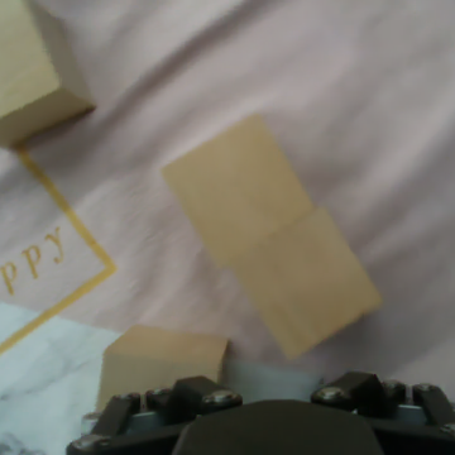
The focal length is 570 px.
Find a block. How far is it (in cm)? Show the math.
Pixel: (230, 178)
Edges: (190, 218), (286, 160)
Size in pixels = sqrt((286 - 190)**2 + (218 - 160)**2) = 112 px
Real size ~ 5.8 cm
Depth = focal length * real size / size in pixels = 570 * 5.8 / 112 = 29.5 cm
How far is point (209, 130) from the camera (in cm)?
34.6
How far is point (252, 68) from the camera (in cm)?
34.6
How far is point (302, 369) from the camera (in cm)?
35.2
